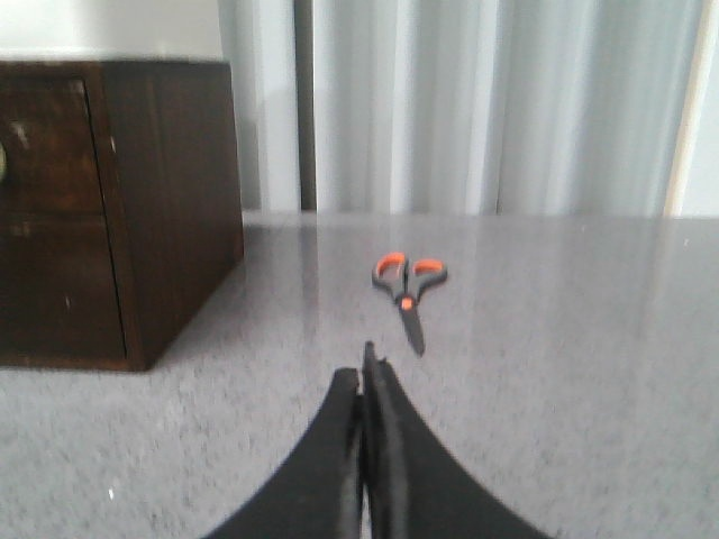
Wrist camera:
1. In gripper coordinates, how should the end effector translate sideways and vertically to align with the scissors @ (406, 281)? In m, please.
0.044 m right; 0.147 m down
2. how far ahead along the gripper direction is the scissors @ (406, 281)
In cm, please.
41.3 cm
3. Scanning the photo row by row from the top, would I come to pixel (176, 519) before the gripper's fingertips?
no
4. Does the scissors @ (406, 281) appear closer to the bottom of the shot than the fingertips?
no
